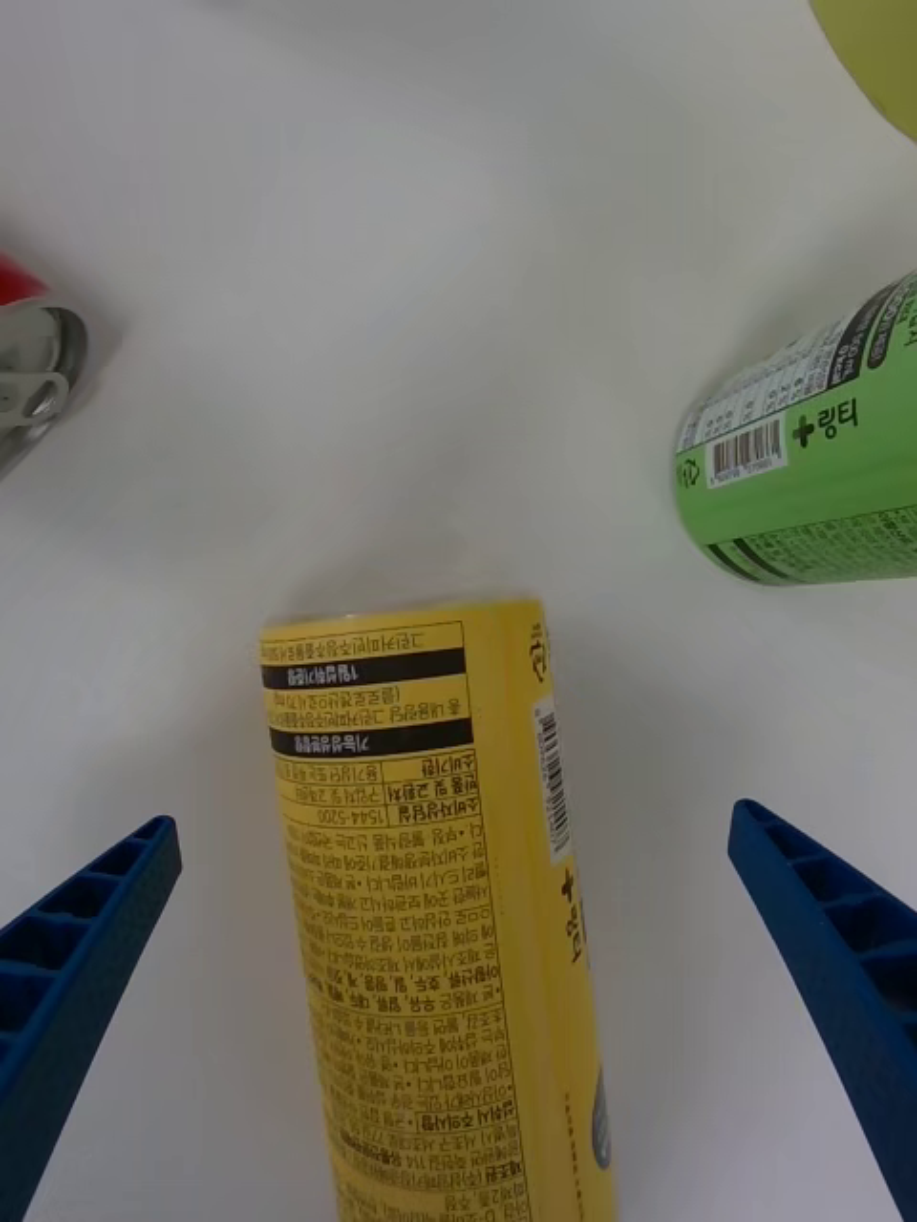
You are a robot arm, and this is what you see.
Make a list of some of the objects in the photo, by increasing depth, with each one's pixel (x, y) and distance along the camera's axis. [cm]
- yellow can: [425, 810], 13.8 cm
- green can: [801, 468], 15.9 cm

